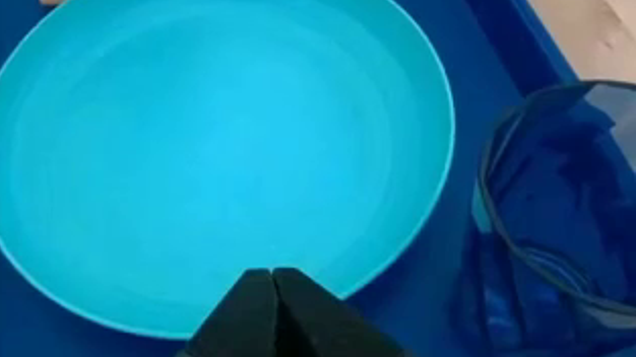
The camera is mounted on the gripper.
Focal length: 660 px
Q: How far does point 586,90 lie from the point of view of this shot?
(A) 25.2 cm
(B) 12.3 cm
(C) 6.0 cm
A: A
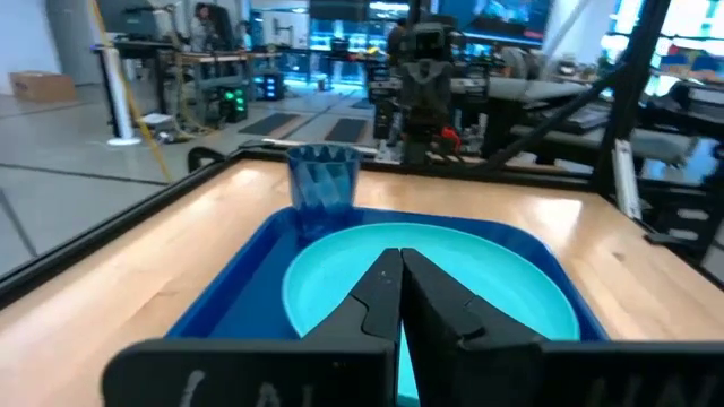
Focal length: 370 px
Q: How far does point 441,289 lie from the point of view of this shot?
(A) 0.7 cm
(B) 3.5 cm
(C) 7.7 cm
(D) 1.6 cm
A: C
